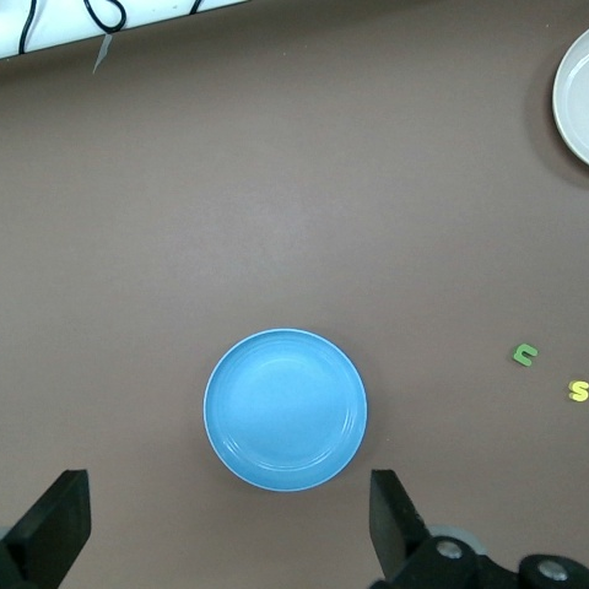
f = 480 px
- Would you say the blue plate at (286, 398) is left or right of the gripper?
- Right, judging by the image.
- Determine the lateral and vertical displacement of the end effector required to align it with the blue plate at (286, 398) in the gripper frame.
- It's 1.6 in to the right and 3.8 in down.
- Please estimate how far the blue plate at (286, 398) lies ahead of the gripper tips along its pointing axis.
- I'd say 16.5 in.
